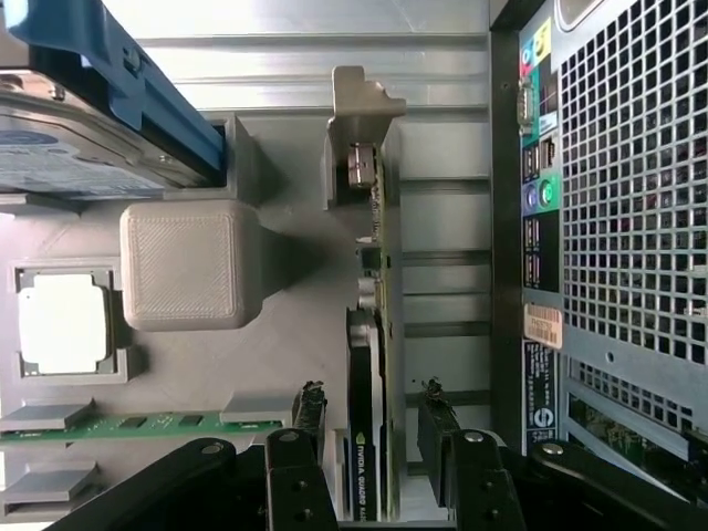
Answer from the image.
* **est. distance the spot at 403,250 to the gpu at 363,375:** 9.9 cm
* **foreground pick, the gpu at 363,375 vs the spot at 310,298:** the gpu at 363,375
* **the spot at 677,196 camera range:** 12.3 cm
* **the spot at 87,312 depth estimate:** 21.7 cm
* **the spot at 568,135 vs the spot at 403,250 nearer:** the spot at 568,135
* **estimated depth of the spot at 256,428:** 21.1 cm
